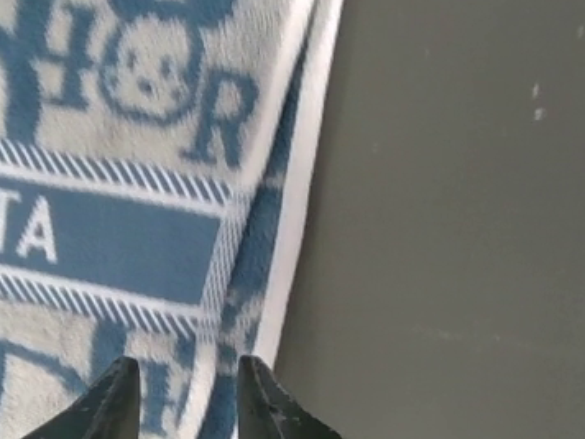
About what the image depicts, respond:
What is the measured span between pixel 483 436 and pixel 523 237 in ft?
0.172

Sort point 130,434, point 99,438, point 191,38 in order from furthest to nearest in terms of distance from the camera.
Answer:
1. point 191,38
2. point 130,434
3. point 99,438

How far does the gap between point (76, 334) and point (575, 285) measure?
0.127 meters

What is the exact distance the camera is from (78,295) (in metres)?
0.166

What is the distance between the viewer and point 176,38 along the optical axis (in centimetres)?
15.4

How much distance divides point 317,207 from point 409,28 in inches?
1.82

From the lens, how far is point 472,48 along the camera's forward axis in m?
0.158

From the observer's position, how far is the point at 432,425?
0.557 feet

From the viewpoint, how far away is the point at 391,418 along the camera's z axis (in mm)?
171

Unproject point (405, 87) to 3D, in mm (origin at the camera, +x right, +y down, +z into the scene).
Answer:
(26, -31, 160)

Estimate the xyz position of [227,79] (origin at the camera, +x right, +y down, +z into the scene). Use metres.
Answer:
(-0.015, -0.032, 0.152)

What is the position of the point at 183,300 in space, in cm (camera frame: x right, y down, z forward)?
(-2.8, 2.1, 16.4)

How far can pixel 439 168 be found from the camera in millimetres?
162

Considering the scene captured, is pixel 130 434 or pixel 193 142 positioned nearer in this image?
pixel 130 434

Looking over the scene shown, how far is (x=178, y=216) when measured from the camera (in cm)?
16.2

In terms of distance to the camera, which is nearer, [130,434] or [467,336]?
[130,434]

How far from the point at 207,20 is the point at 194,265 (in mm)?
59

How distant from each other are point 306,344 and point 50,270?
0.071m

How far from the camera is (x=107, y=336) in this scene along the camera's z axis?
16.7 centimetres

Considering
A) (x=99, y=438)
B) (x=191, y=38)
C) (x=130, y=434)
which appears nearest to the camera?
(x=99, y=438)

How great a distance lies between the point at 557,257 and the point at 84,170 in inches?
4.65

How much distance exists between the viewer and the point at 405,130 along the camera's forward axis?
6.35 inches
